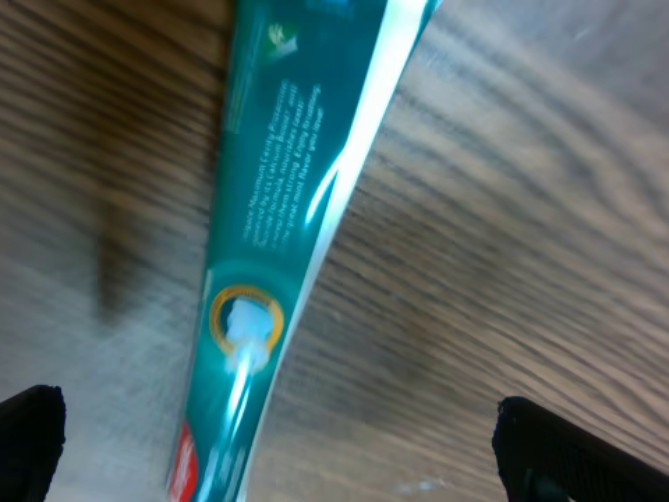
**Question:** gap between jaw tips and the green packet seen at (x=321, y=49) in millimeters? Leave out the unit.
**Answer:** 71

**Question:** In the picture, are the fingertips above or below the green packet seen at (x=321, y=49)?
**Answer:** below

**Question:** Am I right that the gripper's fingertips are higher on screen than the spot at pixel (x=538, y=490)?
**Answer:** yes

